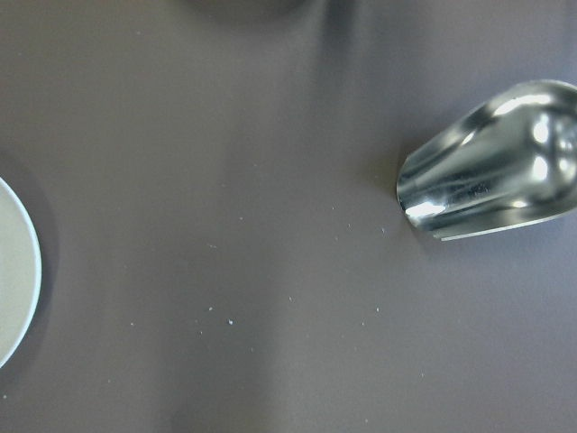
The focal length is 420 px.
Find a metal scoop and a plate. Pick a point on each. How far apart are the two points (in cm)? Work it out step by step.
Metal scoop: at (498, 171), depth ≈ 30.8 cm
Plate: at (21, 265), depth ≈ 33.3 cm
Gap in the image plane ≈ 37.6 cm
Depth gap = 33.3 - 30.8 = 2.5 cm
Total distance = √(gap in the image plane² + depth gap²) = √(37.6² + 2.5²) = 37.7 cm
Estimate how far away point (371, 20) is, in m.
0.34
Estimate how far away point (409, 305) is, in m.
0.33
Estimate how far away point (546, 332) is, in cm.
32.7
